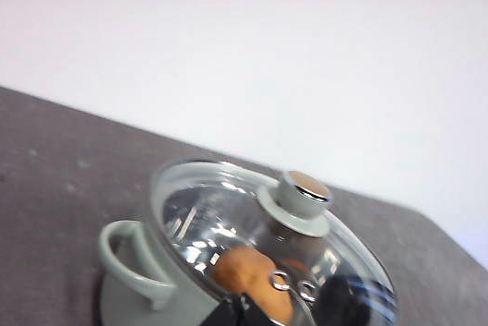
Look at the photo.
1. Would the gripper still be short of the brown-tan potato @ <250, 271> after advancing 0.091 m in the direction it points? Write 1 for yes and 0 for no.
1
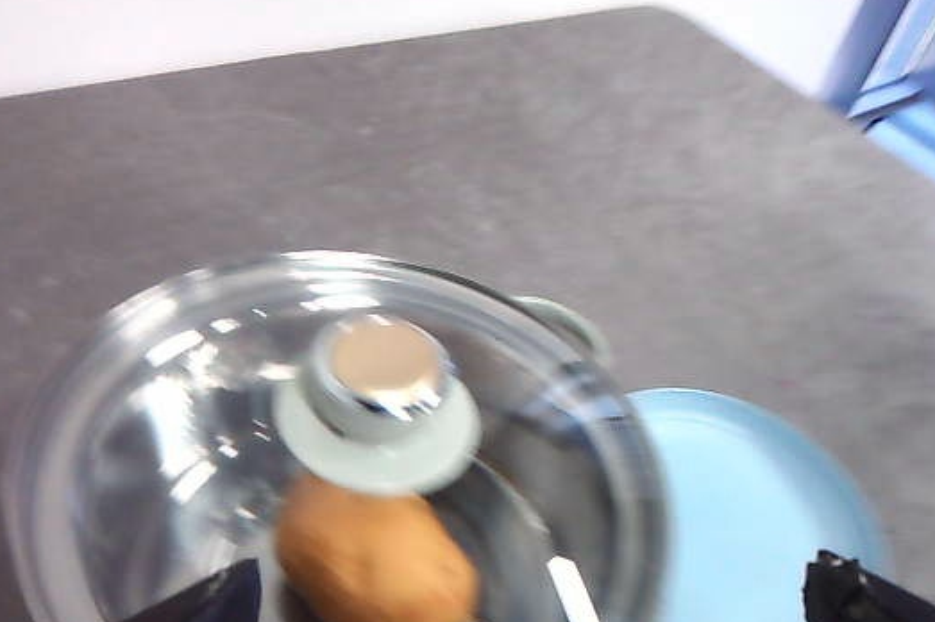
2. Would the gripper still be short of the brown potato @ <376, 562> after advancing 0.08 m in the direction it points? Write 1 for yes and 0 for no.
1
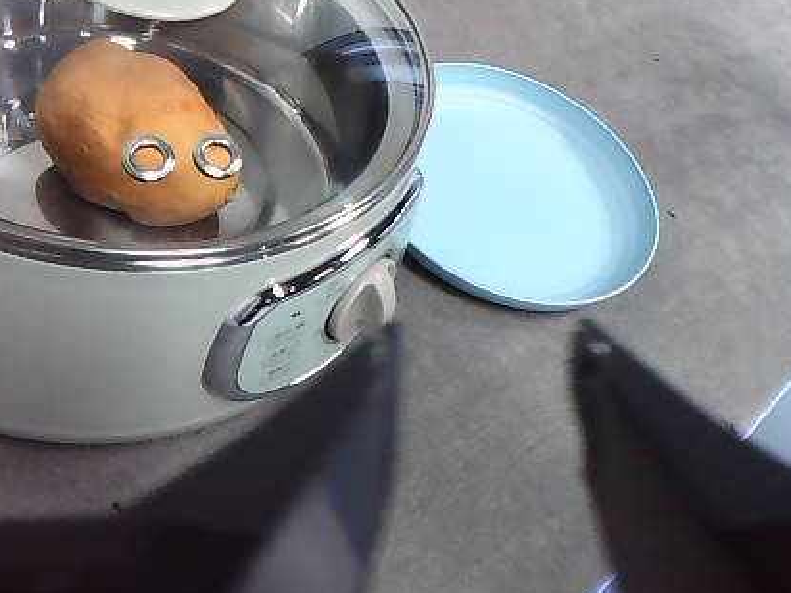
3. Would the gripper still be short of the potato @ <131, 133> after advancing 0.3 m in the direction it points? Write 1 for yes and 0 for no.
0
